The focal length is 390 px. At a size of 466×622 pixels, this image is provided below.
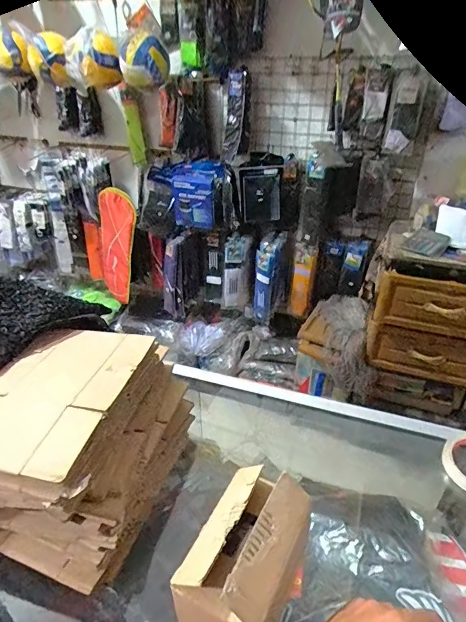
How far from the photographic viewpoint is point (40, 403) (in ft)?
1.359

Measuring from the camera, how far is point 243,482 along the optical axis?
398 millimetres

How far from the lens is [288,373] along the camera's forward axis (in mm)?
1915

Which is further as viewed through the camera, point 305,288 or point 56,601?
point 305,288

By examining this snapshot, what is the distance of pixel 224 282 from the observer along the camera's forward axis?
1.955 metres

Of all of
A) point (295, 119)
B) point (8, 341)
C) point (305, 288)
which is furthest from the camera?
point (305, 288)

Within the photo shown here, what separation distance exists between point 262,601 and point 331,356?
127.4 cm

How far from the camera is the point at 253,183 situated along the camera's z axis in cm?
169.0

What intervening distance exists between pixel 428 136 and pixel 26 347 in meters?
1.523

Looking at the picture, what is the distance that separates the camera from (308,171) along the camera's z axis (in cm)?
160.1

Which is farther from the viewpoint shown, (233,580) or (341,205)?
(341,205)

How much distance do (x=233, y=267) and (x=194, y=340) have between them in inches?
18.69

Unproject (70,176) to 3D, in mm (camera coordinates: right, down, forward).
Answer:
(-809, -671, 1955)

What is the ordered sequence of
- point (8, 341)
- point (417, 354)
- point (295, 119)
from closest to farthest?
point (8, 341) → point (417, 354) → point (295, 119)

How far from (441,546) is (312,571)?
0.622ft

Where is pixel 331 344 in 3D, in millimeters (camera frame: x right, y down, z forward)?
(384, 132, 1538)

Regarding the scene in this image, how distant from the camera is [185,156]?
176.8 cm

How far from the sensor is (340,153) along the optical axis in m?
1.526

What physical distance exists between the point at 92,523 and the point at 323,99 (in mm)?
1661

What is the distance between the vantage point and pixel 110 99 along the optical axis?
5.903 ft

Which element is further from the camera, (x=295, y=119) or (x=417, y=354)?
(x=295, y=119)

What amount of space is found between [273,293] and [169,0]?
1307mm

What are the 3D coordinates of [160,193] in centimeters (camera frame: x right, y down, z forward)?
(-32.0, -51.6, 173.2)
